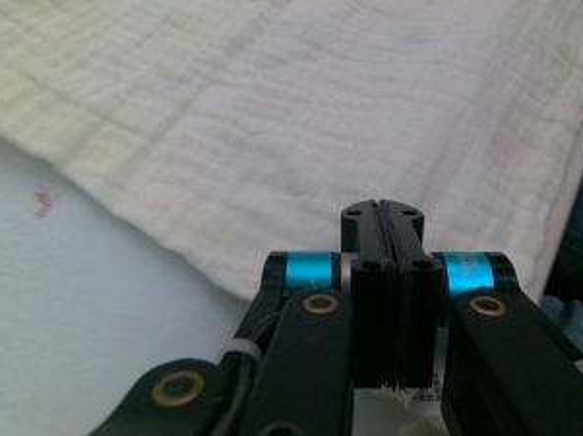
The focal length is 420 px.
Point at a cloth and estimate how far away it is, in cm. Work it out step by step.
Position in the image: (241, 105)
Edge pixels: (10, 141), (574, 141)
Apparent span = 574 - 10 = 564 px
Physical span: about 20.7 cm
Depth = focal length * physical span / apparent span = 420 * 20.7 / 564 = 15.4 cm
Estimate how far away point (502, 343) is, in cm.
6.2
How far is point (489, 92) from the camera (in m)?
0.167
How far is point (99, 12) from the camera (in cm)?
18.5
